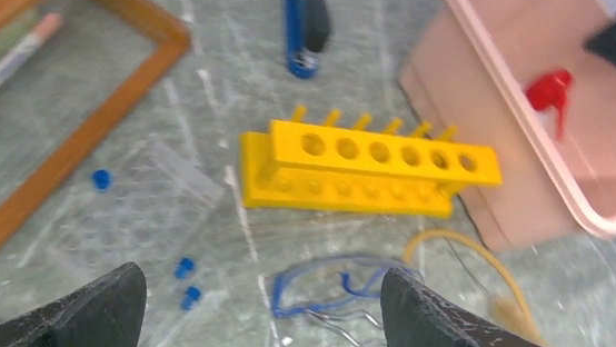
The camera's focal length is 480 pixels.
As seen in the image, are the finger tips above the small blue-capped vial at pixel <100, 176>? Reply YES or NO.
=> NO
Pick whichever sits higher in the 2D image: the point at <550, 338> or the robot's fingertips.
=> the robot's fingertips
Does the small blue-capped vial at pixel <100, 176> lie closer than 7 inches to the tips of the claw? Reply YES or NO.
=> NO
